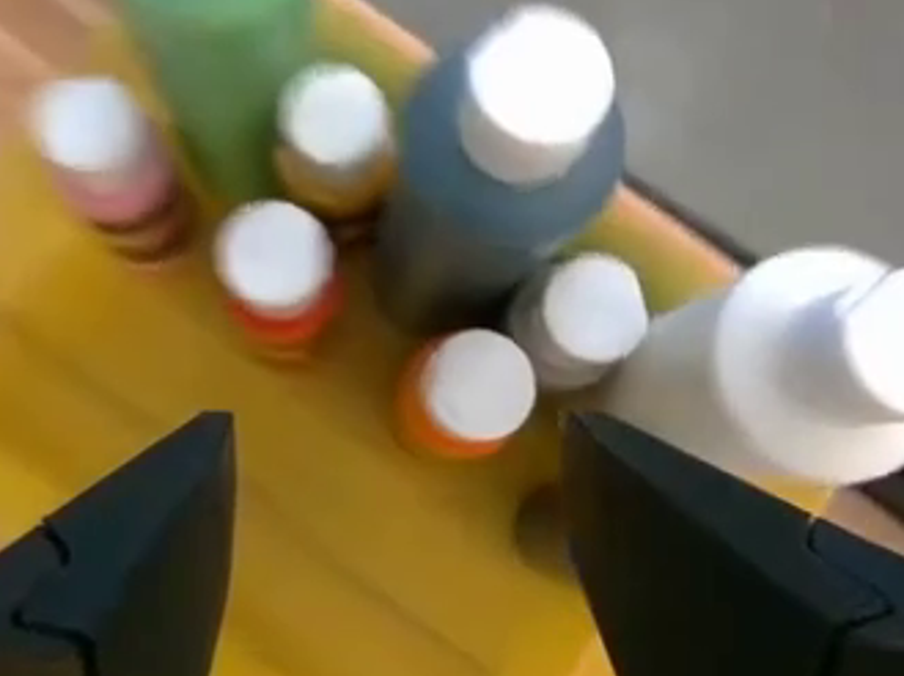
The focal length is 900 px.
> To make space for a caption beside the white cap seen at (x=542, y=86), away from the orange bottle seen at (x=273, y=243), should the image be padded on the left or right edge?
right
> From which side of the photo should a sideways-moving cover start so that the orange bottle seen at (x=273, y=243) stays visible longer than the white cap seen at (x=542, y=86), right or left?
right
